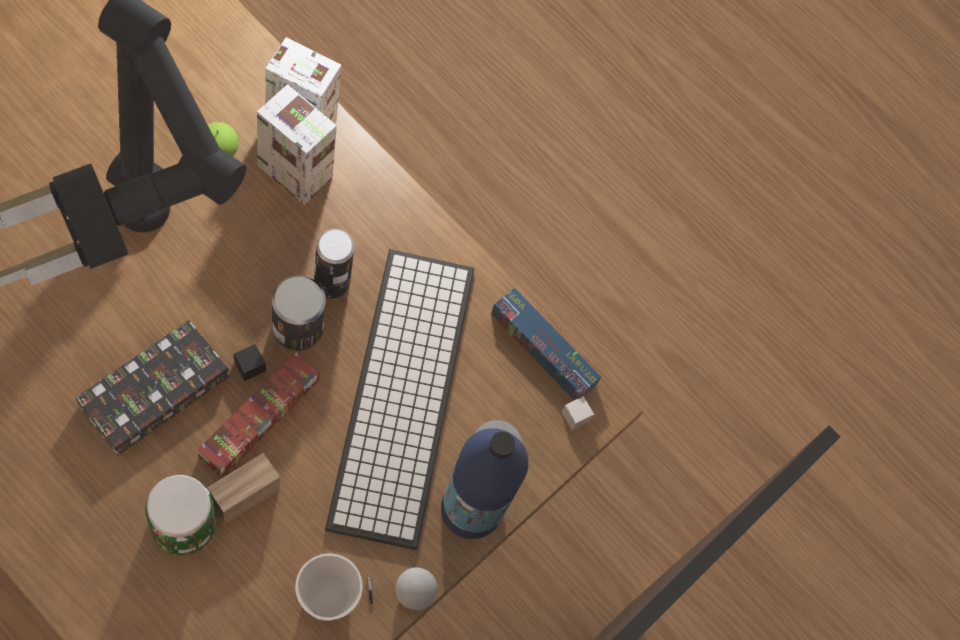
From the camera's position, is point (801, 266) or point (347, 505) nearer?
point (347, 505)

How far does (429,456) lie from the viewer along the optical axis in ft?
6.919

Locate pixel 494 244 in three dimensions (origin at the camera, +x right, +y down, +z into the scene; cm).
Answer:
(3.0, -15.7, 311.0)

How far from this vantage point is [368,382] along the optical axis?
2.138 meters

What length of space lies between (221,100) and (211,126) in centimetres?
9.1

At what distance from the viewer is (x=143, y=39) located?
1.784 meters

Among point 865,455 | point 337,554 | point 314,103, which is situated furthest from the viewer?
point 865,455

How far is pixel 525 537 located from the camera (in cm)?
288.7

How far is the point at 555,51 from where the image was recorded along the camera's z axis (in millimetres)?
3304

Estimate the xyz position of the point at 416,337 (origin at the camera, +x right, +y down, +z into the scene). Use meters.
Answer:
(-0.092, 0.025, 2.173)

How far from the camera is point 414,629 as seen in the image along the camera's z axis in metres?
2.794

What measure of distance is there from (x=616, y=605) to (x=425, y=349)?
91.7 cm

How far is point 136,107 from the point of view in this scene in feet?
6.326

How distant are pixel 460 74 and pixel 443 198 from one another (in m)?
0.304

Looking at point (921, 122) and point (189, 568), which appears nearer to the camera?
point (189, 568)

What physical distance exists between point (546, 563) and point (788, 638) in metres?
0.487

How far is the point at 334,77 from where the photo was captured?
7.085ft
